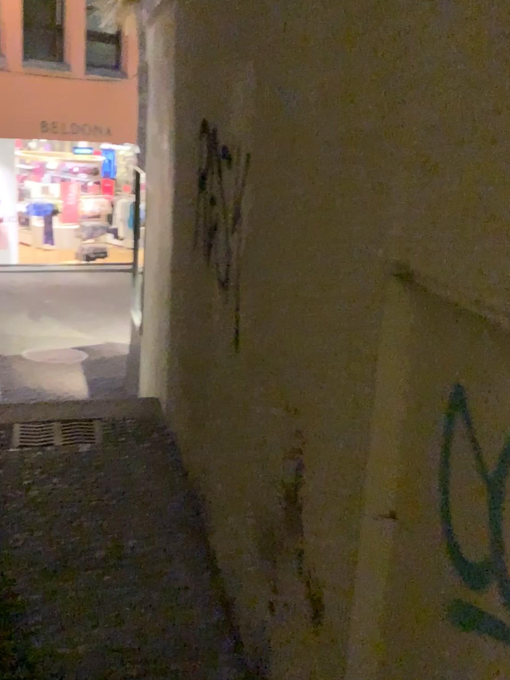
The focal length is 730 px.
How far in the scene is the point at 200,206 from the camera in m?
3.20

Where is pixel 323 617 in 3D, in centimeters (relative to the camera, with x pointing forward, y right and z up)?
(169, 16, -63)

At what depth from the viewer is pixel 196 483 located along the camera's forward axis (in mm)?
3598

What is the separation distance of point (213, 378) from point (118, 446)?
1.48 metres

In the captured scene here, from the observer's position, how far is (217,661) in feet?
8.16

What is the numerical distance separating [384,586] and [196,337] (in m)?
1.98

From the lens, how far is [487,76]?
99cm

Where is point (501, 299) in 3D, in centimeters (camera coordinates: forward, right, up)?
(98, 33, 5)

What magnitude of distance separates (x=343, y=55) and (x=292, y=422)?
939mm

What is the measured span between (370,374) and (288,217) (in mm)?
590

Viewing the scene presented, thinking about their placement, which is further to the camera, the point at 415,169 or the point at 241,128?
the point at 241,128

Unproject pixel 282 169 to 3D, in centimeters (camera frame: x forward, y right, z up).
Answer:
(194, 7, 46)

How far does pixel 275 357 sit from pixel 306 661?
78 centimetres

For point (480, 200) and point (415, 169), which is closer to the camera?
point (480, 200)

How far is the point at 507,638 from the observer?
1113 millimetres

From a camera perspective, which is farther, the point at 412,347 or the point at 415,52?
the point at 412,347

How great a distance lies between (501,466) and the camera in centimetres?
111

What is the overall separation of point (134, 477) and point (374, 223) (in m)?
2.79

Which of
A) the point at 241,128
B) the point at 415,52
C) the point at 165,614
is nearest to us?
the point at 415,52

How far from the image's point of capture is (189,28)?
11.1ft

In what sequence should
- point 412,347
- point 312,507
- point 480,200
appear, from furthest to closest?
1. point 312,507
2. point 412,347
3. point 480,200

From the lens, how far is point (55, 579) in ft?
9.63

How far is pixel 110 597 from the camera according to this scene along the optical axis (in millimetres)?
2839
